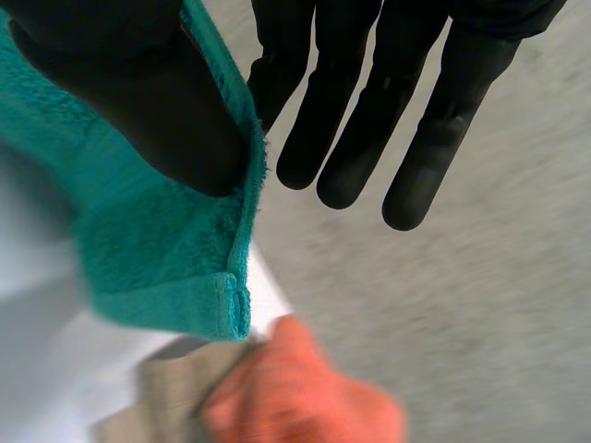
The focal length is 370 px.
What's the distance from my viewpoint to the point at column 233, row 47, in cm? 66.6 centimetres
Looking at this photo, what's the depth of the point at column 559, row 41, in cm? 54.5 centimetres
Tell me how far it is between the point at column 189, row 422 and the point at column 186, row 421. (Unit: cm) 0.3 centimetres
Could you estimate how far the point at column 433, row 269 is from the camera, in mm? 645 millimetres
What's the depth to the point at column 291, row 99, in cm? 65.6 centimetres
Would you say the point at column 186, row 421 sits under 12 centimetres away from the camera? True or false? false
